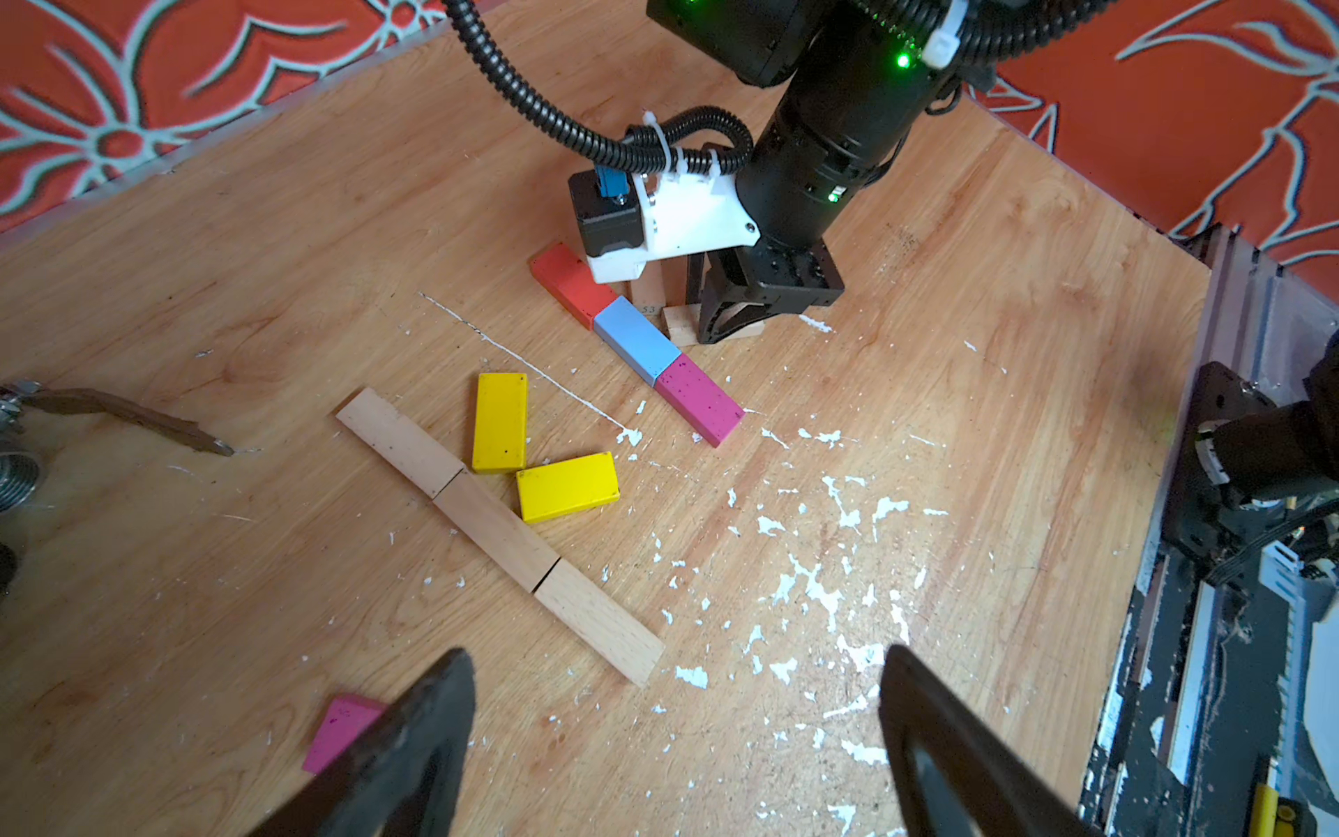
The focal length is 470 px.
With fingers that open to 1cm, is the yellow block at (569,486) narrow enough for the gripper to close around it? Write 1 for yes and 0 for no. 0
i want the red block at (560,271) where the yellow block at (569,486) is. how far left/right, up/down and forward/back in camera terms? Give it in cm. Roughly is fine. Use signs: + is left and down and forward. -2, 14, -5
Relative to the magenta block at (690,390), how far left/right, up/down and forward/back is the red block at (560,271), using the camera's directions? Give it in cm. Roughly is fine. Use signs: + is left and down and forward. 9, -8, 2
